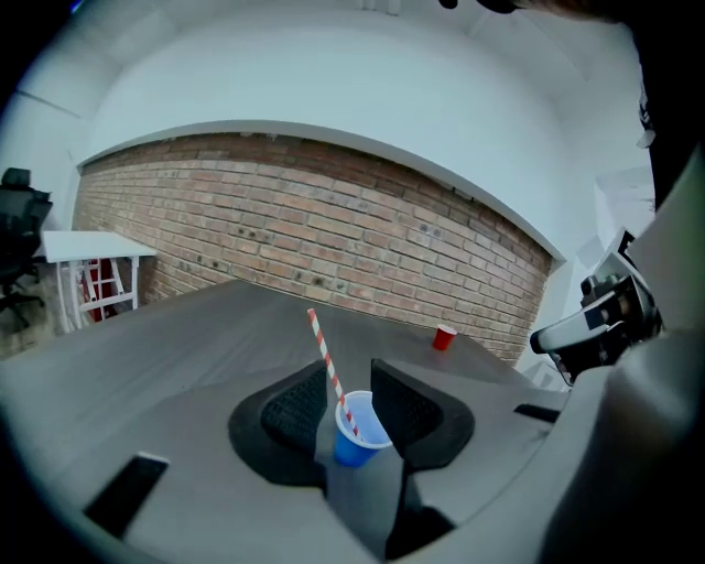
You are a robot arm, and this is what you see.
Q1. how far away is the surface at (317, 174) from the camera in this shot
Give it in centimetres.
A1. 65.7

Q2. camera to the surface at (479, 367) distance pls
Give it in centimetres.
A2. 46.6

Q3. Where along the depth axis is the surface at (350, 133), counting from the camera? Give it in centimetres.
A3. 51.5

Q4. At what distance from the camera does the surface at (270, 292) appear? Give it in centimetres.
A4. 66.4

